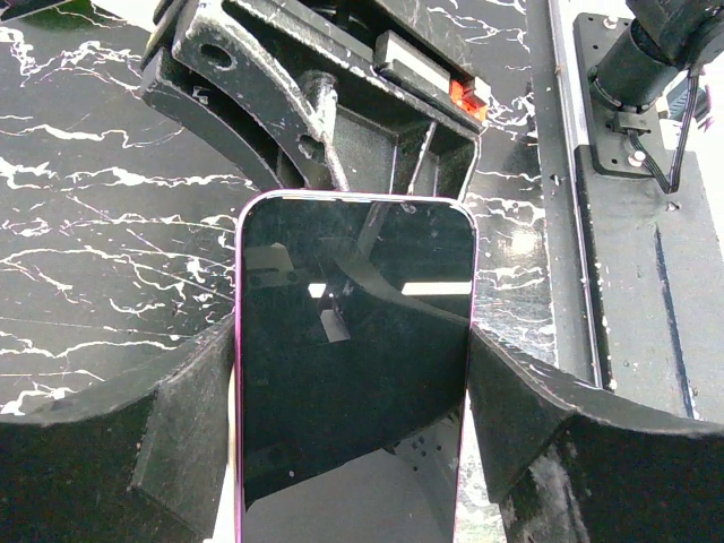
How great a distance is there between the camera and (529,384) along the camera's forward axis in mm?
94

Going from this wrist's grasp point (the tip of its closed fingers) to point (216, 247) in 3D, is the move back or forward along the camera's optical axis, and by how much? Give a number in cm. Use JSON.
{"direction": "forward", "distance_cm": 19.9}

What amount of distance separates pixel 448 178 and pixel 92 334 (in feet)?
0.939

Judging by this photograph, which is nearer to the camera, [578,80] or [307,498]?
[307,498]

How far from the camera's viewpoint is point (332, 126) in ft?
0.402

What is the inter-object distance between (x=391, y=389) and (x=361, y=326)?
0.021 metres

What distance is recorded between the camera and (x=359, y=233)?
12.3 cm

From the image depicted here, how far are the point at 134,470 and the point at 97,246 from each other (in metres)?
0.320

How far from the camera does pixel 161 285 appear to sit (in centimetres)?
33.4

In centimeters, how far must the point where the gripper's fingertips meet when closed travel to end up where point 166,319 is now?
22.8

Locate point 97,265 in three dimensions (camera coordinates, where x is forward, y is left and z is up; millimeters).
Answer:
(335, 203, 8)

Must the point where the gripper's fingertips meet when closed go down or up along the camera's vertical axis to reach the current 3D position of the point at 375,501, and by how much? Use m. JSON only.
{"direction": "down", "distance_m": 0.048}

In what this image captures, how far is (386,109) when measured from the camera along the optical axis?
0.138 metres

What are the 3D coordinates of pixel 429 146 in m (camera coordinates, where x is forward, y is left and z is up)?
(0.160, -0.024, 0.047)

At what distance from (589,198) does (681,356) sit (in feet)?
0.499

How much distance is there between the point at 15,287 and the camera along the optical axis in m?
0.323

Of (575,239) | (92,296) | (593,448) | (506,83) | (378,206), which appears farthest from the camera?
(506,83)

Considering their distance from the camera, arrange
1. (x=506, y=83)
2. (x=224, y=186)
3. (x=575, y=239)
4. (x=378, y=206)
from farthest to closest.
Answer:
(x=506, y=83), (x=575, y=239), (x=224, y=186), (x=378, y=206)

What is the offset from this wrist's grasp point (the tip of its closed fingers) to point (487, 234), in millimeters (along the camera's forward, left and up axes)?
(227, -107, 54)

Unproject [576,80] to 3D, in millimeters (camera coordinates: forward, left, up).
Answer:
(445, -217, 199)

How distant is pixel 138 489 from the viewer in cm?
7.4

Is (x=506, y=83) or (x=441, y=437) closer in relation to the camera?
(x=441, y=437)

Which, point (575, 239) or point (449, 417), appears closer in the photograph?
point (449, 417)

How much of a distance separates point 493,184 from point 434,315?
29.4 centimetres

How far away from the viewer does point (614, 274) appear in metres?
0.373

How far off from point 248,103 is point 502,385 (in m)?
0.100

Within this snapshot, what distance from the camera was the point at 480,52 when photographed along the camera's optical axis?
448 mm
